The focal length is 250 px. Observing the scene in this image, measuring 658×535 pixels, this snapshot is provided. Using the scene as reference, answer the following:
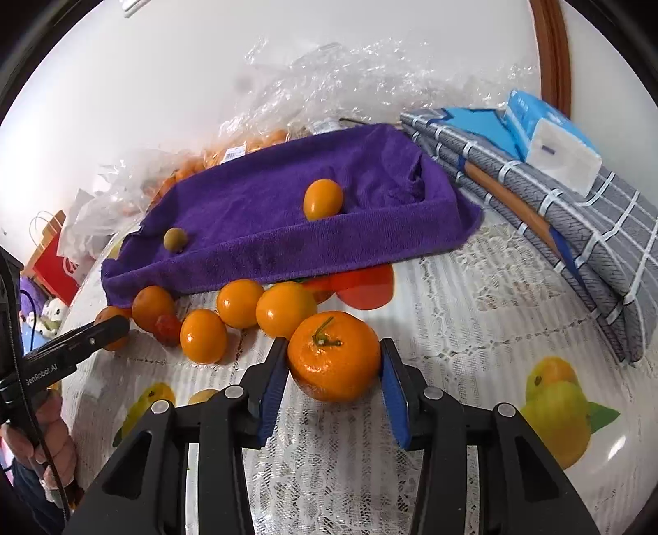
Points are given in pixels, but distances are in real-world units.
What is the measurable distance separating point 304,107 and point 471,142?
0.29 m

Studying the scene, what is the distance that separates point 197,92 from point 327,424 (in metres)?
0.58

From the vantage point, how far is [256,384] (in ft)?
0.26

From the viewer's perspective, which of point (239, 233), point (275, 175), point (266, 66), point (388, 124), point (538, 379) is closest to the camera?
point (538, 379)

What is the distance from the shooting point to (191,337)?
0.13 meters

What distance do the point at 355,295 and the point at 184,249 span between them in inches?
7.67

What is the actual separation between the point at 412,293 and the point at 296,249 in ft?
0.25

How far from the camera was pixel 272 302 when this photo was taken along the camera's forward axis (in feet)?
0.43

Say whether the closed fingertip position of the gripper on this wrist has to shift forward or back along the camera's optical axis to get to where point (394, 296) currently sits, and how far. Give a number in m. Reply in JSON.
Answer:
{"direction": "forward", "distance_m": 0.021}

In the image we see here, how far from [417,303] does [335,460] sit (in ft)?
0.32

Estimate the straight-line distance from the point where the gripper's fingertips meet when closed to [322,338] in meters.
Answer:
0.03

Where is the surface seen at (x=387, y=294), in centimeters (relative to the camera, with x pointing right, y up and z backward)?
(3.3, -0.9, -15.3)

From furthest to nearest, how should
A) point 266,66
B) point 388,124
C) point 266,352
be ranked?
point 266,66 > point 388,124 > point 266,352

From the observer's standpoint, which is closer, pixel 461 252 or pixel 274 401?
pixel 274 401

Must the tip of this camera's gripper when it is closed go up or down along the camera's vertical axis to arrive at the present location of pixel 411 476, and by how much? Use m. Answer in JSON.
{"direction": "down", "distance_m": 0.049}

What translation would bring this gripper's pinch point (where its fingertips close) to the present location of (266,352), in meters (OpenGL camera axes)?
(-0.042, -0.007, -0.015)

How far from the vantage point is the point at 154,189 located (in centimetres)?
33.8

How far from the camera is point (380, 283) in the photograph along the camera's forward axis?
0.16 metres

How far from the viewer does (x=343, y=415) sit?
0.364 feet

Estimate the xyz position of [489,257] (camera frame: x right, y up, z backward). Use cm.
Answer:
(10.8, 1.6, -15.2)

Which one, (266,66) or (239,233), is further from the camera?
(266,66)

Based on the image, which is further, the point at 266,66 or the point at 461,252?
the point at 266,66

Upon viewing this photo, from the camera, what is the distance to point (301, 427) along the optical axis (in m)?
0.11

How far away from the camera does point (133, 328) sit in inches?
7.26

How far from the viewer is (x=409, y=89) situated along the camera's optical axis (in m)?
0.32

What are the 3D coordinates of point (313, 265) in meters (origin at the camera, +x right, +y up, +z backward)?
(-0.013, 0.010, -0.165)

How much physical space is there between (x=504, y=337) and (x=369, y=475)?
0.328ft
